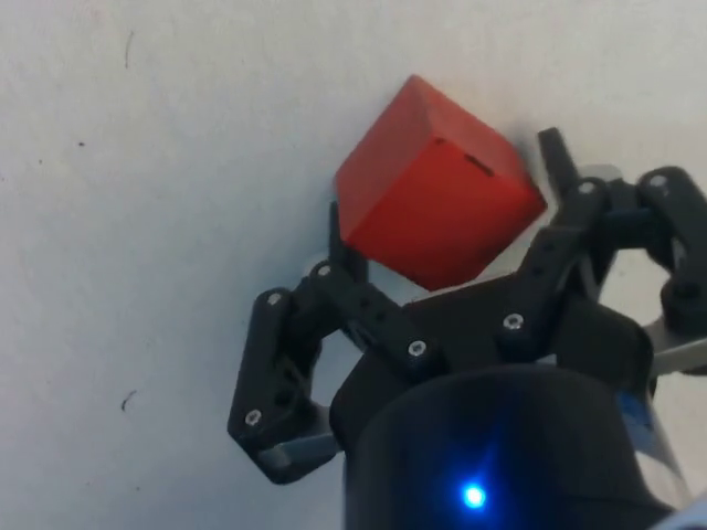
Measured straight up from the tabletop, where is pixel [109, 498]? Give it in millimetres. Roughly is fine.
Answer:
roughly 0 millimetres
